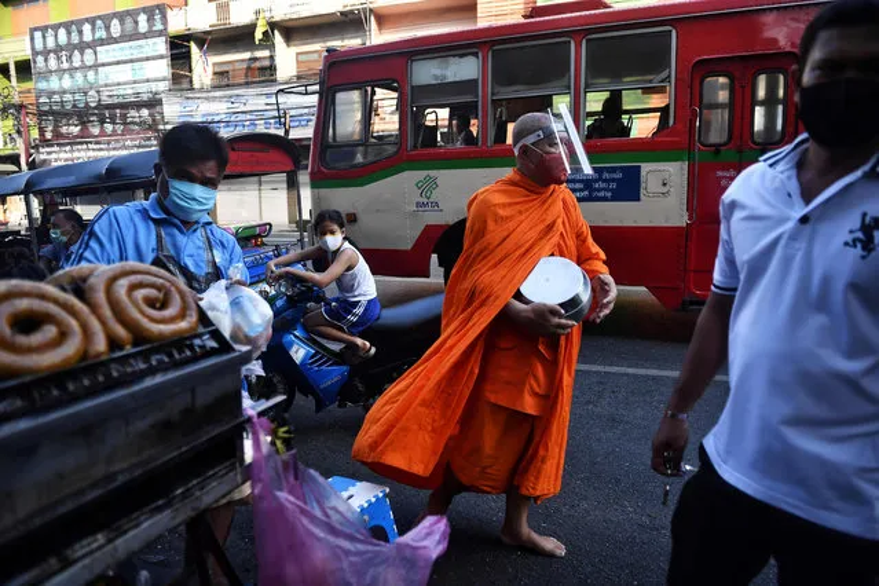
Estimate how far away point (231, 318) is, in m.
1.813
